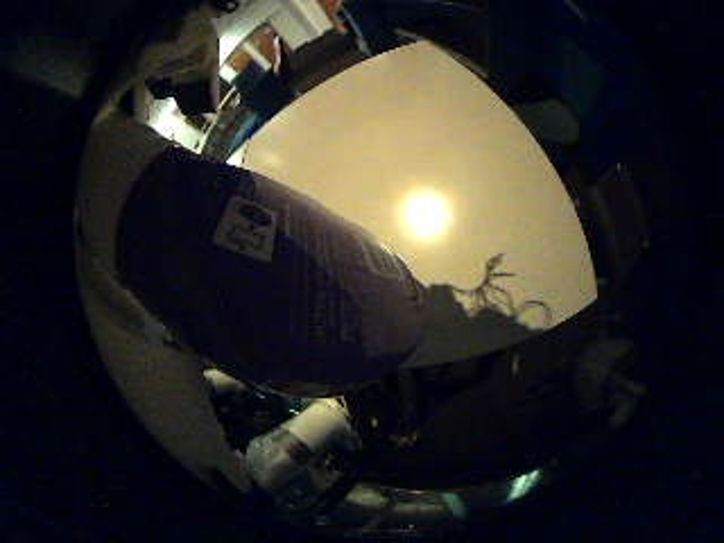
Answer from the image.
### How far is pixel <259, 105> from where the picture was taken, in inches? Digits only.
43.5

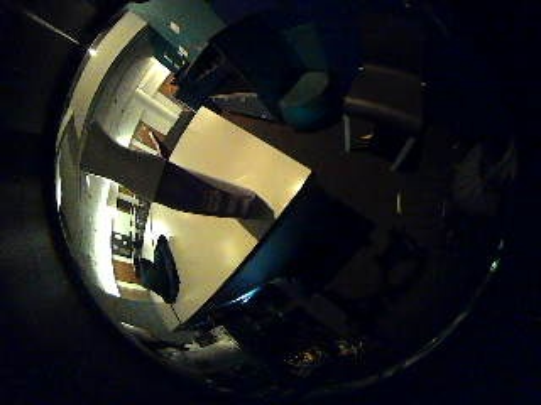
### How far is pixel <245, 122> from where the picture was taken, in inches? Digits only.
65.3

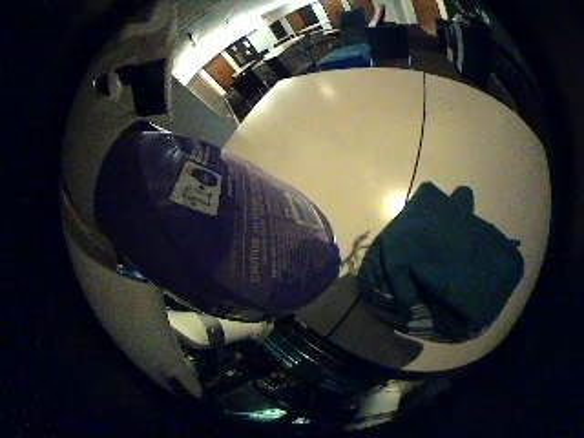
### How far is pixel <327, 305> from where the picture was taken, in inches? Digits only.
7.7

